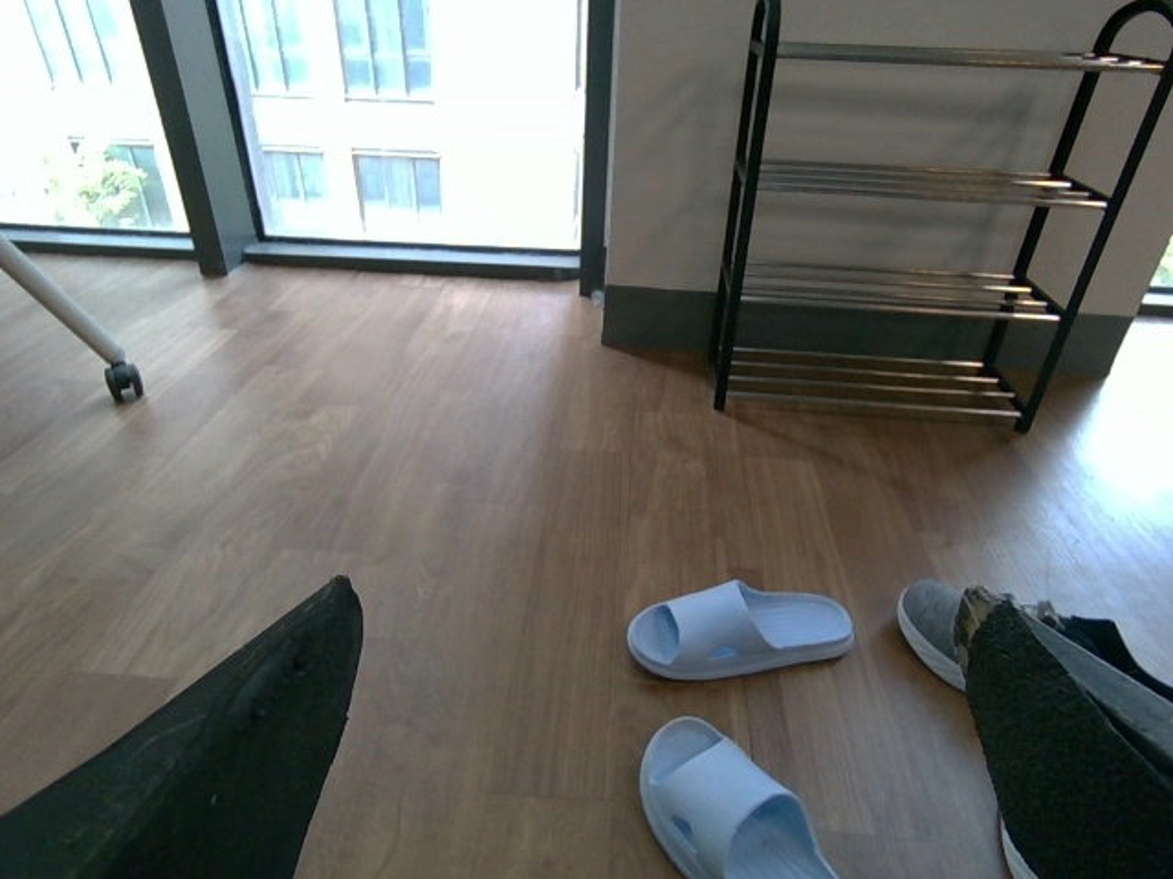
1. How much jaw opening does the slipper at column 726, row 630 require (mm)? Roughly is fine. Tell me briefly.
Something like 89 mm.
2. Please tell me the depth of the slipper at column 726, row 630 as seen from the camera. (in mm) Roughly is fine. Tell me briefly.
696 mm, roughly.
